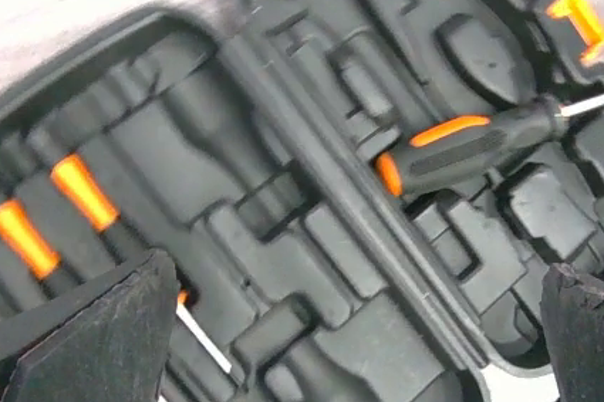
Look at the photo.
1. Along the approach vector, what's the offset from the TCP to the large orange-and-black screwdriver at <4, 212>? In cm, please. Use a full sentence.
Ignoring sideways offset, the large orange-and-black screwdriver at <4, 212> is ahead of the fingertips along the tool axis by 7.1 centimetres.
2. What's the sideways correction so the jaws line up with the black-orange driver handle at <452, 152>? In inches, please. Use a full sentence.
The horizontal offset in the image from the tool tip to the black-orange driver handle at <452, 152> is 1.7 inches right.
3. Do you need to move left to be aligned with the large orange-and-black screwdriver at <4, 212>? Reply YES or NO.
YES.
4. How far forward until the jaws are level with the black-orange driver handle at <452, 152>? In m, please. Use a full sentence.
Along where the gripper points, the separation between its tips and the black-orange driver handle at <452, 152> is 0.126 metres.
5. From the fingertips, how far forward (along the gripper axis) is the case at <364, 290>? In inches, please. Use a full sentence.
The remaining forward travel before the fingers are even with the case at <364, 290> is 2.8 inches.
